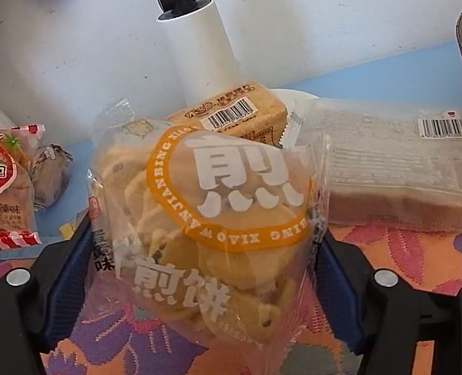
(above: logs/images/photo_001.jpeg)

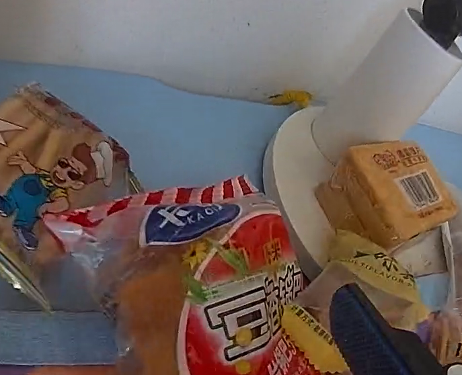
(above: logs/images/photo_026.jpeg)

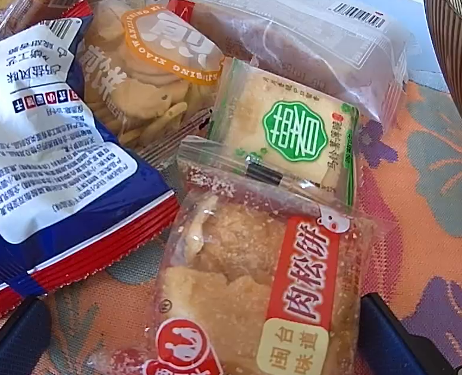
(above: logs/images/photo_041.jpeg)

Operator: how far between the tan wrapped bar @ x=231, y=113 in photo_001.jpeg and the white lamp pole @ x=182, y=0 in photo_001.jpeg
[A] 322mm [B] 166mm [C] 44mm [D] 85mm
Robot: [D]
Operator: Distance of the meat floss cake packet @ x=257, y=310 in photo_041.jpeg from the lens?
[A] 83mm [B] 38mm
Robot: [A]
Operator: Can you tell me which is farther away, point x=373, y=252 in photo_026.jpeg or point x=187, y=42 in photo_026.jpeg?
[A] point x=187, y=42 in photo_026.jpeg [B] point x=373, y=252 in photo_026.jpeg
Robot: [A]
